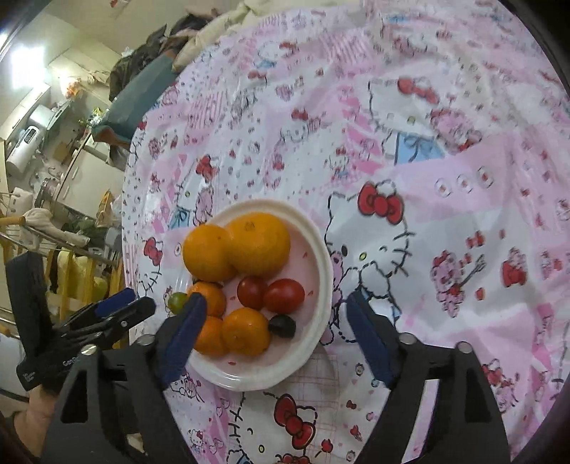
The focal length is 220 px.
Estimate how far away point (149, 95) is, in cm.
44.8
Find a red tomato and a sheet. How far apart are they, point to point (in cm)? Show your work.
Red tomato: pixel (284, 297), depth ≈ 18.1 cm
Sheet: pixel (414, 127), depth ≈ 16.8 cm
Difference across the image ≈ 20.7 cm
Depth difference = 18.1 - 16.8 = 1.3 cm
Total distance = √(difference across the image² + depth difference²) = √(20.7² + 1.3²) = 20.7 cm
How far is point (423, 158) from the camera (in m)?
0.16
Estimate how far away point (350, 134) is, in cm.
21.1
